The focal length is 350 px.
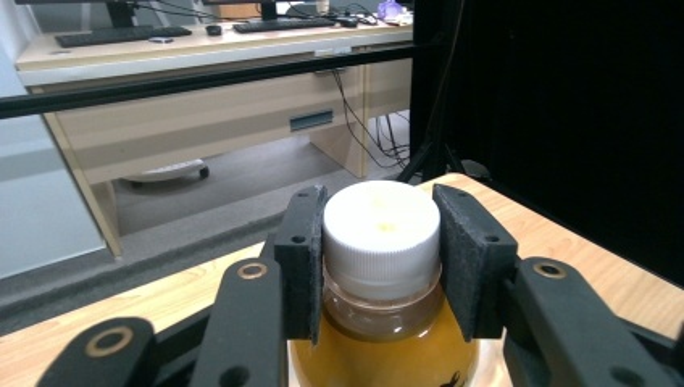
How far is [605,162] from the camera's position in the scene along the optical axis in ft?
3.72

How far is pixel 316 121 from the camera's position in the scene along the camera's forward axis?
1596 mm

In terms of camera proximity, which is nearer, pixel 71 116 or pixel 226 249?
pixel 71 116

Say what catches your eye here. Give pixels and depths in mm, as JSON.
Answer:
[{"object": "bottle", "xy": [383, 242], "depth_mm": 81}]

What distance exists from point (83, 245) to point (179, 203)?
1.496 ft

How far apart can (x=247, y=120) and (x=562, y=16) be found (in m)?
1.17

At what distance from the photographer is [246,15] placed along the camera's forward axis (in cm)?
162.3

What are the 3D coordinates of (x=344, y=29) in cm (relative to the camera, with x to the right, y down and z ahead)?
(1.5, -68.4, 146.0)

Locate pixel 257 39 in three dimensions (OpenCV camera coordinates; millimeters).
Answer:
(-309, -568, 1288)

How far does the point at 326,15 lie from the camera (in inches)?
64.43

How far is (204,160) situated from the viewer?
6.805 ft

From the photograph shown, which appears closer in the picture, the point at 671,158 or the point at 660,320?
the point at 660,320

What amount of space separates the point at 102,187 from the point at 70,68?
625mm

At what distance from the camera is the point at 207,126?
1361 mm

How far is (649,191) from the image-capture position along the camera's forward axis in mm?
1054

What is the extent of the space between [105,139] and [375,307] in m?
1.41

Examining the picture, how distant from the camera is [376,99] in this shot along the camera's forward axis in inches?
67.34

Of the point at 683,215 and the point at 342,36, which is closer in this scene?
the point at 683,215
